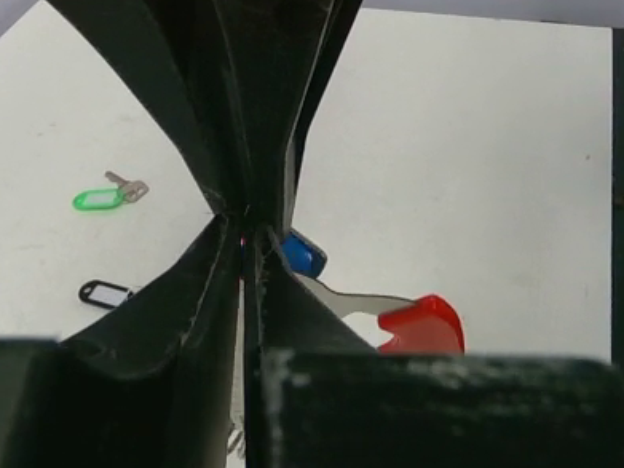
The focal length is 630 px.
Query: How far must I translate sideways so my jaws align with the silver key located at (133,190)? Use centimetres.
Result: left 11.7cm
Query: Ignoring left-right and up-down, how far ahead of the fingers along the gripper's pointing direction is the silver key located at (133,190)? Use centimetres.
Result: around 25.9cm
